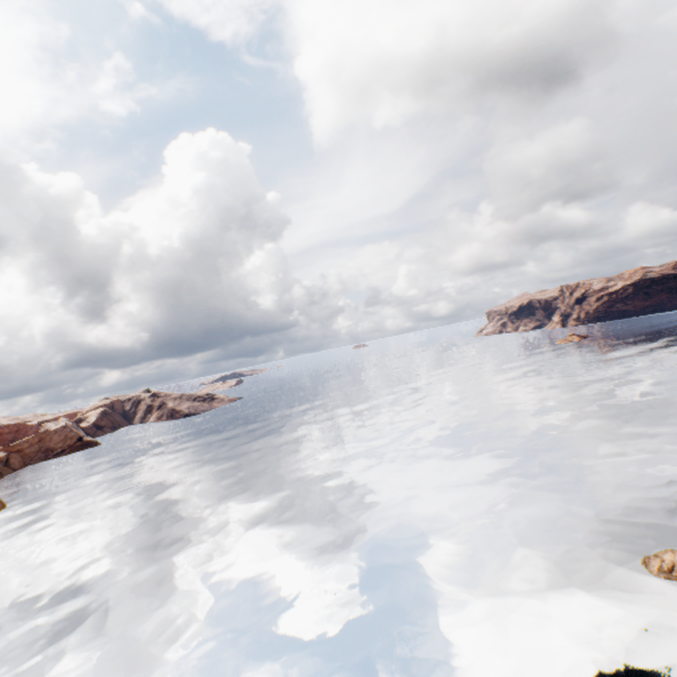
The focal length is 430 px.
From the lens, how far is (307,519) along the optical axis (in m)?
36.2

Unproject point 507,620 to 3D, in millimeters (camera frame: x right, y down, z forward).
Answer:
(7881, 13455, 20626)

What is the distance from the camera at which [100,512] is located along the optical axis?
4904cm

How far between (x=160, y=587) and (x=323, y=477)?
20470 millimetres

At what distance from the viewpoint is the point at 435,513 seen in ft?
108

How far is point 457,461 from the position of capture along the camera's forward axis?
43351 mm

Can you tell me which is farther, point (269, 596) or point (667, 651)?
point (269, 596)

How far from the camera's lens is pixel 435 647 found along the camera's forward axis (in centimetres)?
1966

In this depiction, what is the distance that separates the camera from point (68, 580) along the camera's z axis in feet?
107

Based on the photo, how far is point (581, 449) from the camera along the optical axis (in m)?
40.5

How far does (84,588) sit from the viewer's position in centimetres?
3082

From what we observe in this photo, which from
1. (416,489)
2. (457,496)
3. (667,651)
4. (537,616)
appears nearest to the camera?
(667,651)

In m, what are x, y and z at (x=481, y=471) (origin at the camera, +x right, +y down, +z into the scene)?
(12.87, 12.32, 39.85)

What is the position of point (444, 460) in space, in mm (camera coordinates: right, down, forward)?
(10653, 12743, 44485)

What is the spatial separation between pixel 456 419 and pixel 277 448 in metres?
26.3

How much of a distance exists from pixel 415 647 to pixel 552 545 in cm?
1123

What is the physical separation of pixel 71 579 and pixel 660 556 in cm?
4041

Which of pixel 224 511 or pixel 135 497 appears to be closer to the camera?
pixel 224 511

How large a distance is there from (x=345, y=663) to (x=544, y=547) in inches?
544

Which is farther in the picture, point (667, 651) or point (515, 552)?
point (515, 552)

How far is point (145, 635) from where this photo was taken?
24.0 metres

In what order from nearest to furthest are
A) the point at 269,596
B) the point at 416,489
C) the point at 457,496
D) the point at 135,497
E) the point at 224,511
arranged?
the point at 269,596
the point at 457,496
the point at 416,489
the point at 224,511
the point at 135,497

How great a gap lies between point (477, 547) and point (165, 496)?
38.4 meters
